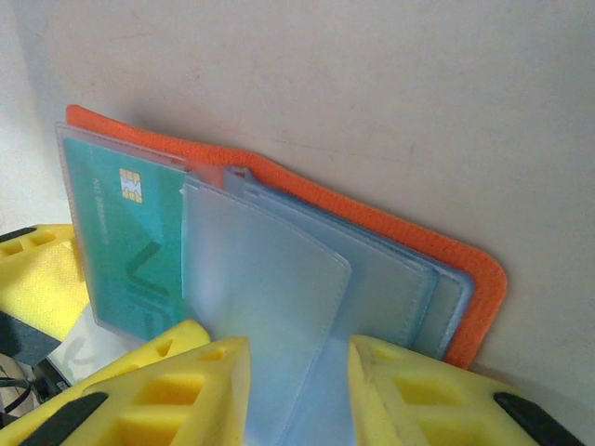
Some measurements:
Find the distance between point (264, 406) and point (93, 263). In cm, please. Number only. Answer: 8.4
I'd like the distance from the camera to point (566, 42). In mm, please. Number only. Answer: 57
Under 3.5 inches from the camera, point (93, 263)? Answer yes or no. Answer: no
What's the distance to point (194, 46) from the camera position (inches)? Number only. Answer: 4.3
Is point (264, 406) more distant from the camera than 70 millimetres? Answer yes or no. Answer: yes
